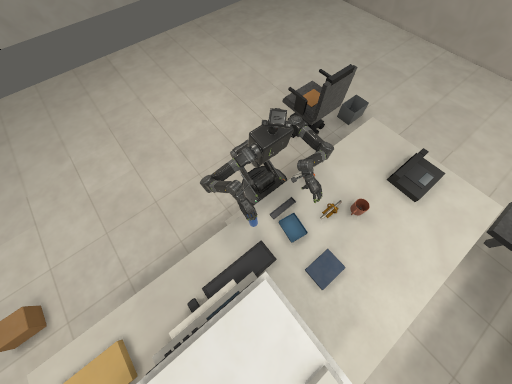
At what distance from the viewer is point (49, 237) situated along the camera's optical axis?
2274mm

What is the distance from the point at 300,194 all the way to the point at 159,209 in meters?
1.669

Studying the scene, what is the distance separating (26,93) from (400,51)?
6.294 m

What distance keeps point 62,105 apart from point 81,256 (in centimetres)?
252.5

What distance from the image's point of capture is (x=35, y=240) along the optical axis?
226.2 cm

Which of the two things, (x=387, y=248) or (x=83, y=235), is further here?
(x=83, y=235)

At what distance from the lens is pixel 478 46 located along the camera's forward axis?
3290 millimetres

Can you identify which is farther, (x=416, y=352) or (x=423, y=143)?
(x=423, y=143)

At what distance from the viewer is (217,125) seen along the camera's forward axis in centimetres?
294.3

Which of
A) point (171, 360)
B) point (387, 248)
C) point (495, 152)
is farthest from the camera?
point (495, 152)

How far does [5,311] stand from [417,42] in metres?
6.776

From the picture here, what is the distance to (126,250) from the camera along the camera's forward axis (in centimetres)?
219.6

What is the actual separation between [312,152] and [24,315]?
10.863 feet

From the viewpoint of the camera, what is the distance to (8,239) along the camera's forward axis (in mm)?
2273

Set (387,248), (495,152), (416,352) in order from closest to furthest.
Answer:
(387,248)
(416,352)
(495,152)

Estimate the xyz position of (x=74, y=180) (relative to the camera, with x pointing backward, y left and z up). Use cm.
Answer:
(-258.8, 227.8, 14.4)

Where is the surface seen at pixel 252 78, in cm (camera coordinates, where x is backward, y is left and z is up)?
(-337.4, 5.7, 185.7)

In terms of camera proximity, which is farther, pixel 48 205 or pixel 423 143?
pixel 423 143

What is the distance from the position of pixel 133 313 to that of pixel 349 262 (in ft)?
4.711

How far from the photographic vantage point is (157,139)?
2.851 meters

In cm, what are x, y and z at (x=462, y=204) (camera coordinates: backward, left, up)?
(-156.8, -157.1, -9.5)

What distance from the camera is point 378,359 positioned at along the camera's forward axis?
117.1 cm

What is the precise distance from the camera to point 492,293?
1956mm
